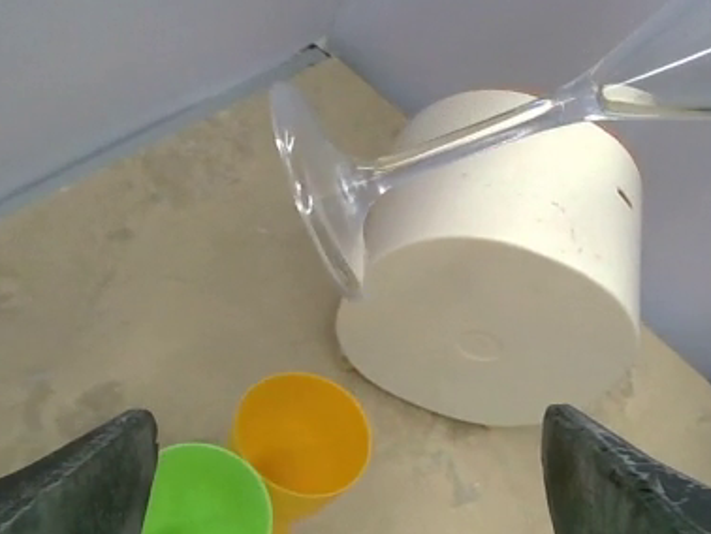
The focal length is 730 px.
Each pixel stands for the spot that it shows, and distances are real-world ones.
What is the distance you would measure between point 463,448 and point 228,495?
300 millimetres

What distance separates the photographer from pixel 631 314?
0.51 meters

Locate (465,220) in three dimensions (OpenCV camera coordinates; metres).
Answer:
(0.075, -0.031, 0.499)

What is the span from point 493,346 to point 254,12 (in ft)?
1.51

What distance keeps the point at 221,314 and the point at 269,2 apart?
36.3cm

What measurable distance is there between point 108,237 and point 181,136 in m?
0.16

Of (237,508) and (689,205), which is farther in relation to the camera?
(689,205)

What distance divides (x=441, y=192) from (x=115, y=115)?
368 millimetres

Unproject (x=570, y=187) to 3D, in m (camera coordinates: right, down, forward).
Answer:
(0.159, -0.058, 0.534)

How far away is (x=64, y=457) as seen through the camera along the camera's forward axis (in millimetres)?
113

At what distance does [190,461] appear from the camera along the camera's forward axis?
418 mm

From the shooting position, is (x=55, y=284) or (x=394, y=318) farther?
(x=55, y=284)

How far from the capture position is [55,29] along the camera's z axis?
1.934 ft

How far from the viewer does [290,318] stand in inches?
27.12

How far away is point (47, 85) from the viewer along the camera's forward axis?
2.053 feet

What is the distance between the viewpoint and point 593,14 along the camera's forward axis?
767 millimetres

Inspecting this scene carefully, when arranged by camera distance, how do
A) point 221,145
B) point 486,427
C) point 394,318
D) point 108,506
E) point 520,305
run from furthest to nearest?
point 221,145 > point 486,427 > point 394,318 > point 520,305 > point 108,506

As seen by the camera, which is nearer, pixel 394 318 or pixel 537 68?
pixel 394 318

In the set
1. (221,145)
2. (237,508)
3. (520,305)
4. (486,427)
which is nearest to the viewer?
(237,508)

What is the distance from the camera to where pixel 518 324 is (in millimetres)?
543

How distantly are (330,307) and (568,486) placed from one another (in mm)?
591

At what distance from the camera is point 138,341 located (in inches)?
24.44

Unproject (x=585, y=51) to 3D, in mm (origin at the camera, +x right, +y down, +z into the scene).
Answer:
(250, -233, 790)
